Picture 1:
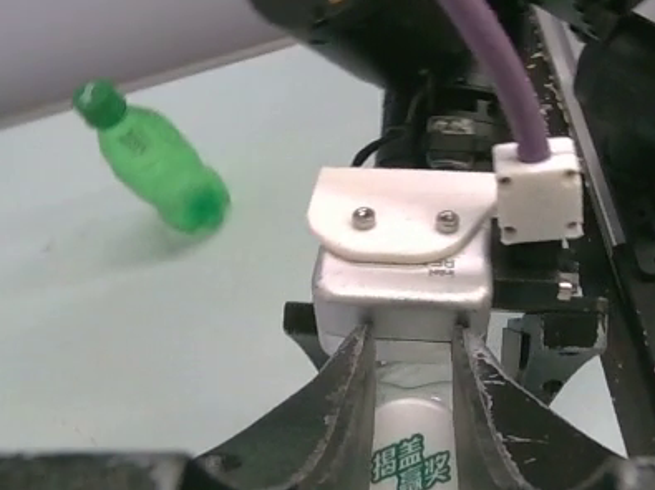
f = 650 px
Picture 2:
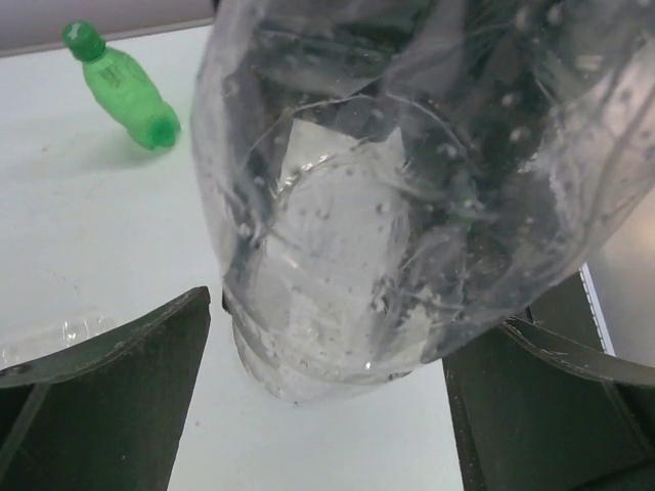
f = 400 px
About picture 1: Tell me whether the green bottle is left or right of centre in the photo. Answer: left
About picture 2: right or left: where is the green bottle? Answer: left
